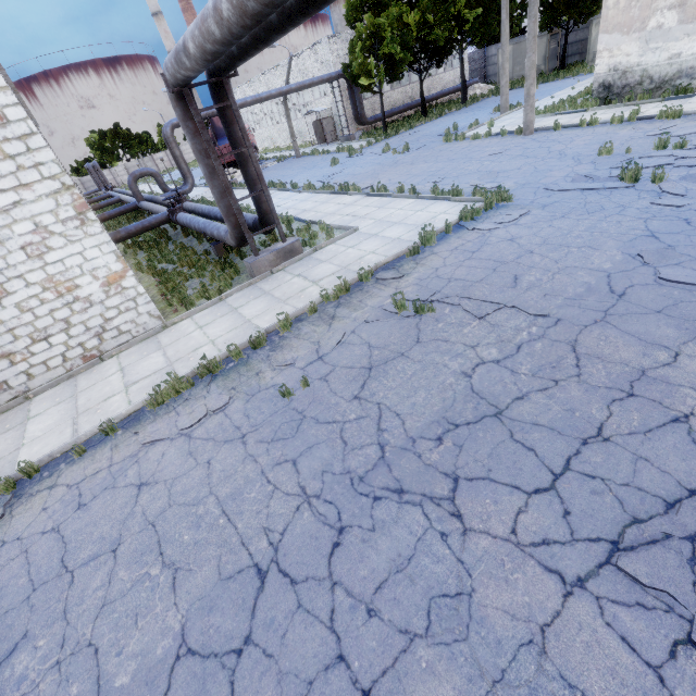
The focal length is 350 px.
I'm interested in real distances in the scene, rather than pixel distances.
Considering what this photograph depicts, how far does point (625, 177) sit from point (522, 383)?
27.5 feet

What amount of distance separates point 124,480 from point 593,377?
6.91 m

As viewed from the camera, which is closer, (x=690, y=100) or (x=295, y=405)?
(x=295, y=405)

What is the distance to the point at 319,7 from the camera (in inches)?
197

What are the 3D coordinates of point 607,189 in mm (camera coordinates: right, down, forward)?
(6906, -4213, 9266)

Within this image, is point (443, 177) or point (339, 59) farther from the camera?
point (339, 59)

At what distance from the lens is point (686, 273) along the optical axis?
5742mm

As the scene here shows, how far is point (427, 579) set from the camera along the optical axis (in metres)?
3.29

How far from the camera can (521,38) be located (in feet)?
123

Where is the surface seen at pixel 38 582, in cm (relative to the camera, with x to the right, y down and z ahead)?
(-383, 290, 431)

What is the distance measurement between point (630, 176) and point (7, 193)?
47.8 feet

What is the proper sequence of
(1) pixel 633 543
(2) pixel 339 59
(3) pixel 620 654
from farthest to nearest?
(2) pixel 339 59 > (1) pixel 633 543 > (3) pixel 620 654

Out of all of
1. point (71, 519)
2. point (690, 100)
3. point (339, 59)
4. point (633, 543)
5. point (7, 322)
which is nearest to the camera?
point (633, 543)

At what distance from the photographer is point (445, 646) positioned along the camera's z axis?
288cm

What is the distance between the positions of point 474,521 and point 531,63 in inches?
753

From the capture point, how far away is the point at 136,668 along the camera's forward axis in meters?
3.32

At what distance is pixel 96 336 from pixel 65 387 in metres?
1.45

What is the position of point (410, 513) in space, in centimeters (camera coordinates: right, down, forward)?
(69, 182, 381)

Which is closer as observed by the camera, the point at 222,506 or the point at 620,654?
the point at 620,654

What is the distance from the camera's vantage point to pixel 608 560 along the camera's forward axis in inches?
120

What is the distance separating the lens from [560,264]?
275 inches

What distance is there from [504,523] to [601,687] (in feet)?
4.04

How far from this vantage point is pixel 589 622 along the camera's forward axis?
109 inches
